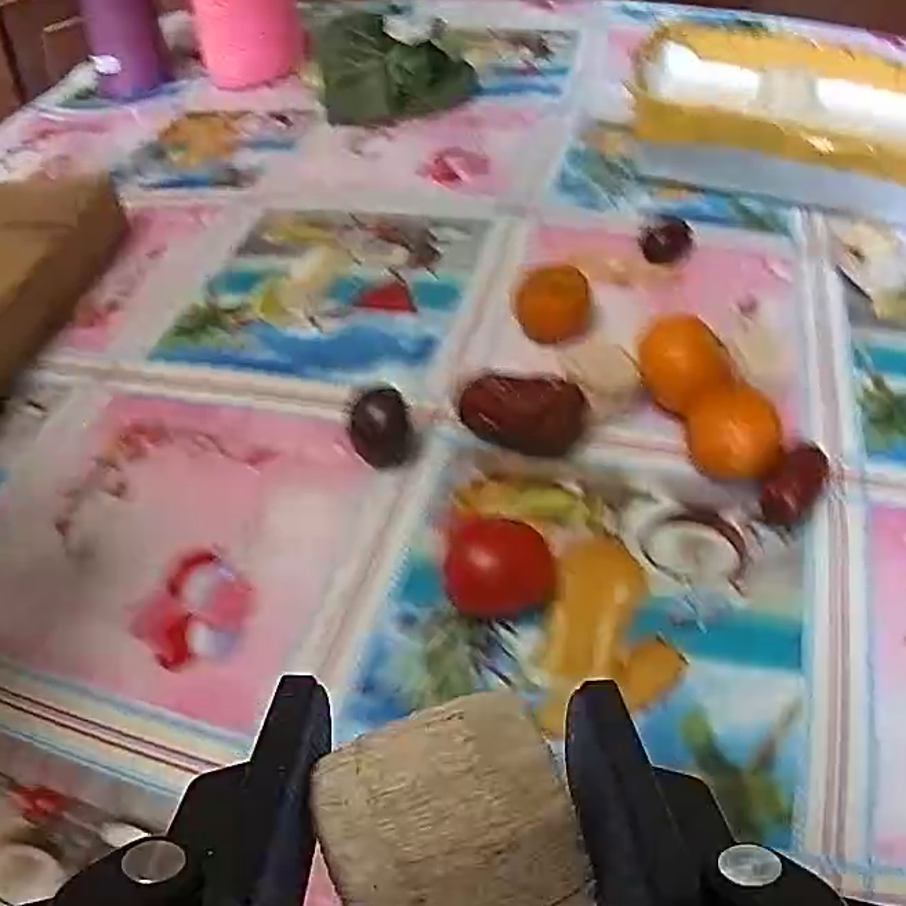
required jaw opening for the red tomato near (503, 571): 3 centimetres.
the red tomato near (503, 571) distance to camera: 23 centimetres.
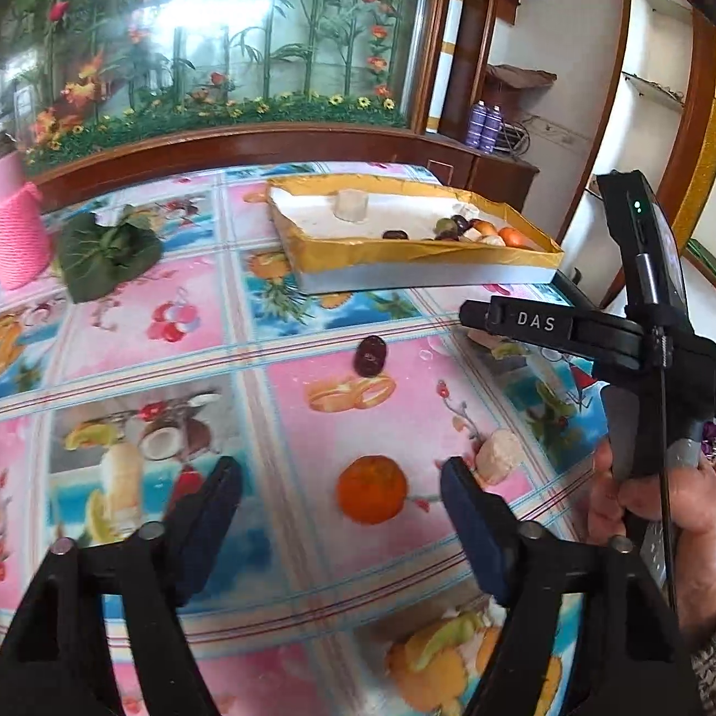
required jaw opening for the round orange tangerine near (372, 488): 3 centimetres.
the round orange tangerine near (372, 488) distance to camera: 14 centimetres.
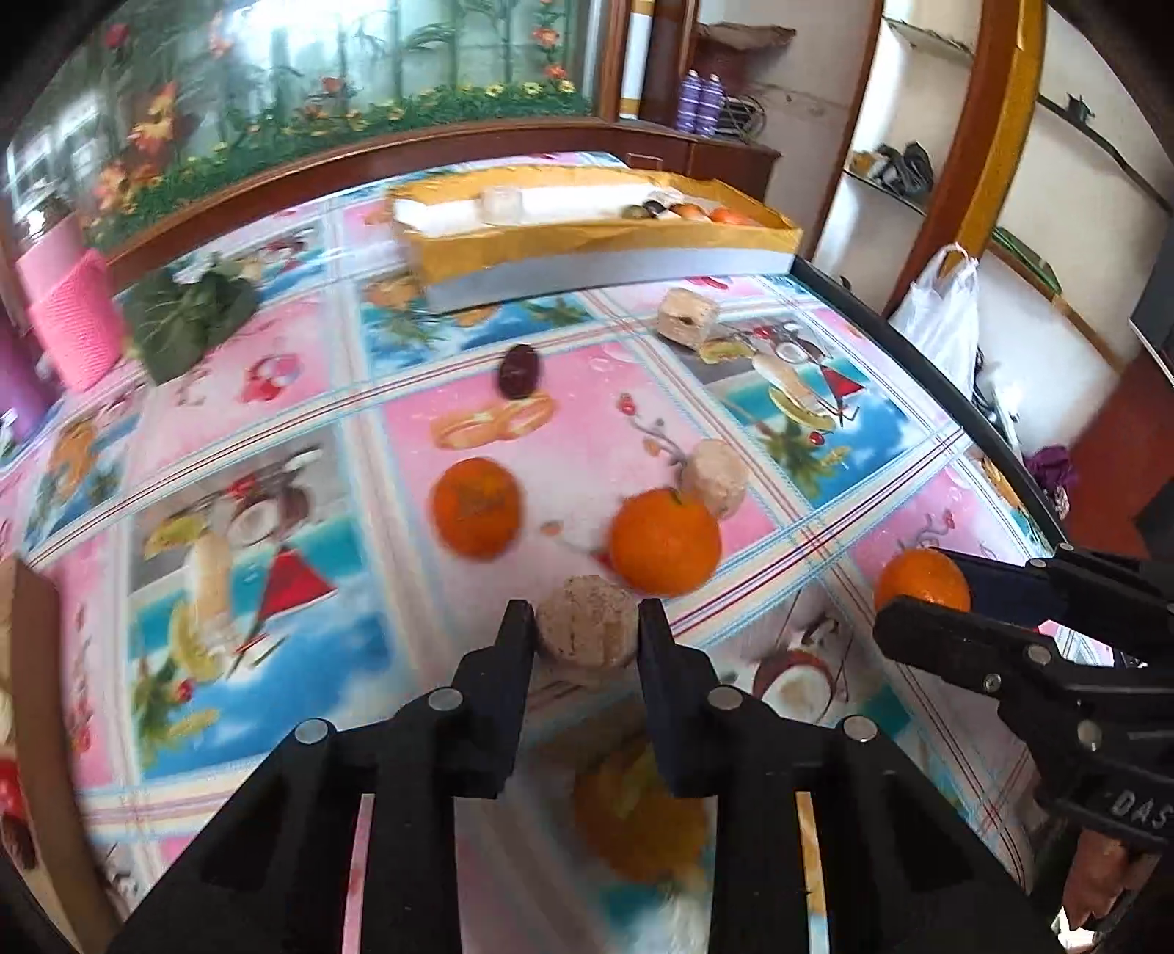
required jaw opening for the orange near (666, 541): 4 centimetres.
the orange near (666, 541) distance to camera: 13 centimetres.
